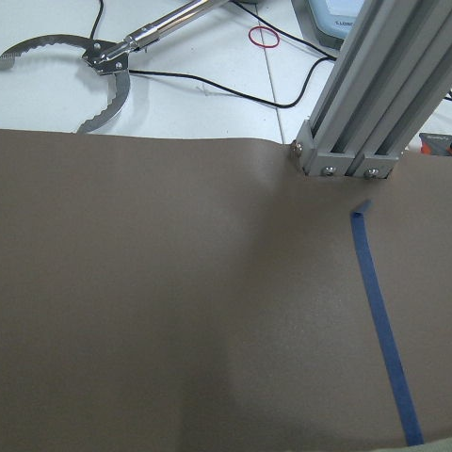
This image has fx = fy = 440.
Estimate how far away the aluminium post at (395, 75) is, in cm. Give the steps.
Physical size ≈ 6.9 cm
Opposite edges: (346, 39), (437, 106)
Apparent size = √((437 − 346)² + (106 − 39)²) = 113 px
Distance from the camera = focal length × physical size / apparent size = 440 × 6.9 / 113 = 26.9 cm
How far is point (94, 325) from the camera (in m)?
0.229
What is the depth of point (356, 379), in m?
0.240
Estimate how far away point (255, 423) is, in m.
0.218
